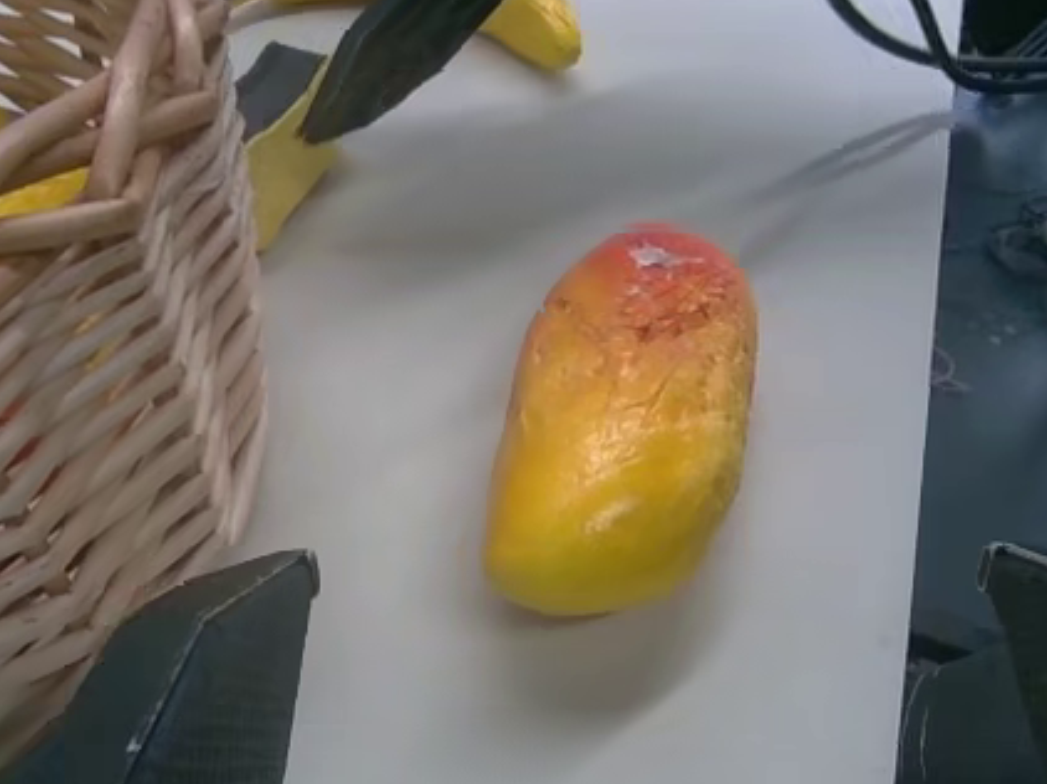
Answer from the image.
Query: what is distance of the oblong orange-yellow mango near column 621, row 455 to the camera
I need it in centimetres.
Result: 17.9
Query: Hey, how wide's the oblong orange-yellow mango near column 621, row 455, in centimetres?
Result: 4.7
